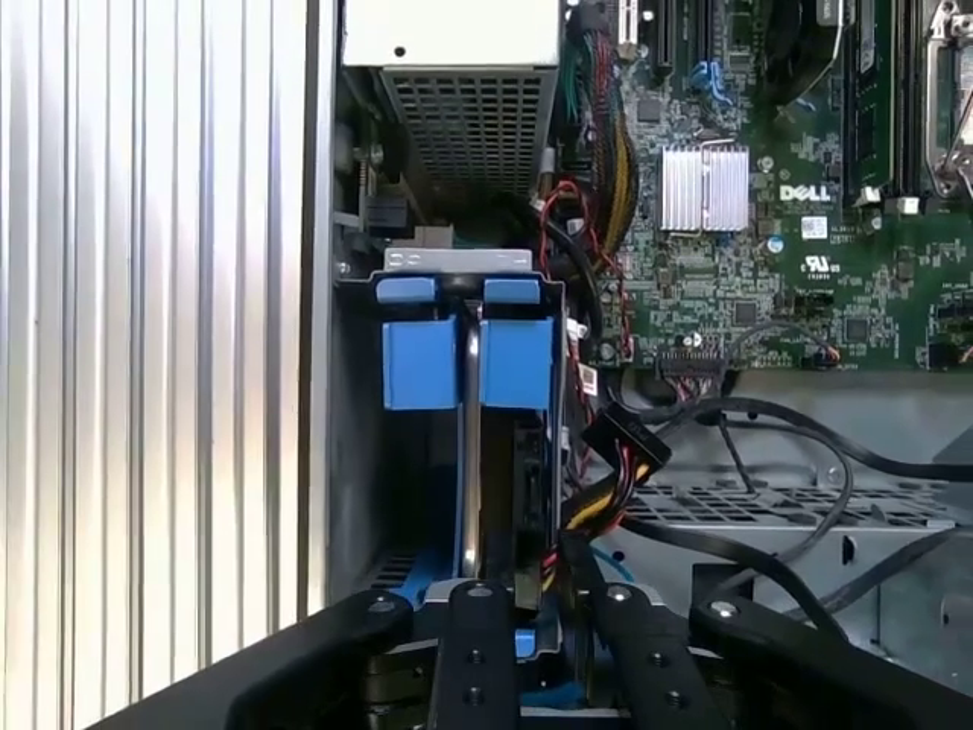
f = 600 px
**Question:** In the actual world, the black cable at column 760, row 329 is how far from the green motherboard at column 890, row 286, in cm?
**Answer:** 7.4

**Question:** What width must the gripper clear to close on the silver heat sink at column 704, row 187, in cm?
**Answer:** 4.5

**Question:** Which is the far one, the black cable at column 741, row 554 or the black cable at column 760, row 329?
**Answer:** black cable at column 760, row 329

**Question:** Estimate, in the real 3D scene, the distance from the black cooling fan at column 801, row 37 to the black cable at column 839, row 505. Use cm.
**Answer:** 19.9

